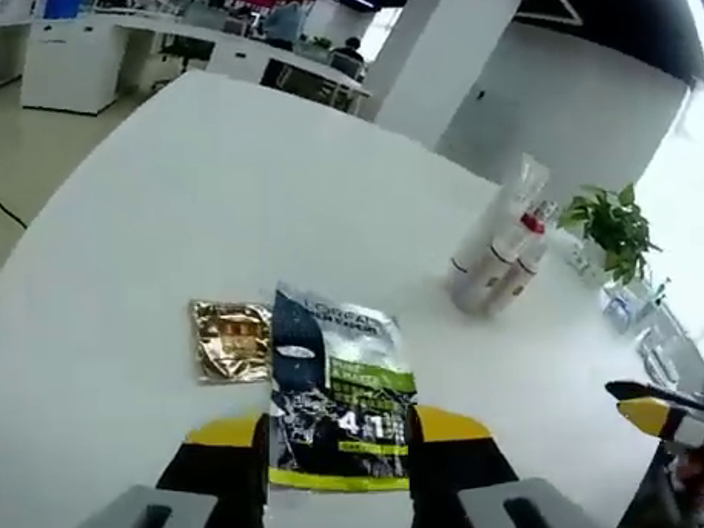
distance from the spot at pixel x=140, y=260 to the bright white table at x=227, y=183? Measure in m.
It comes to 0.16 m.
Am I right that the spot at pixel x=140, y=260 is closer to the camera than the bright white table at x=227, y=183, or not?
yes
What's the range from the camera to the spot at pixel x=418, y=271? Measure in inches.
Around 15 in.
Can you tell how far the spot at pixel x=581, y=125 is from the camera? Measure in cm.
It's about 210 cm away.
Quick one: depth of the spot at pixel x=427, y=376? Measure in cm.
That's 26 cm.
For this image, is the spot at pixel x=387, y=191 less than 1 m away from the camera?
yes
